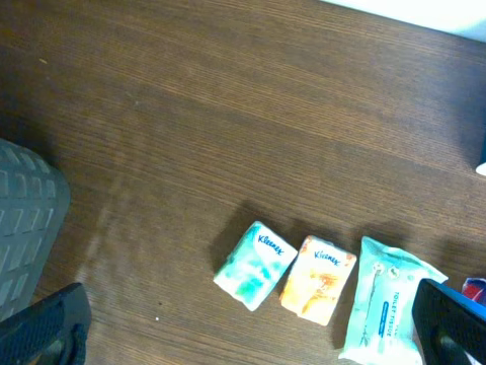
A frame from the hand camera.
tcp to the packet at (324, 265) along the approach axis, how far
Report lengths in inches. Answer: About 7 in, forward only.
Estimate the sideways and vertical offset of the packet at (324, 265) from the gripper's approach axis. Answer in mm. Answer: Shift 70 mm right and 145 mm down.
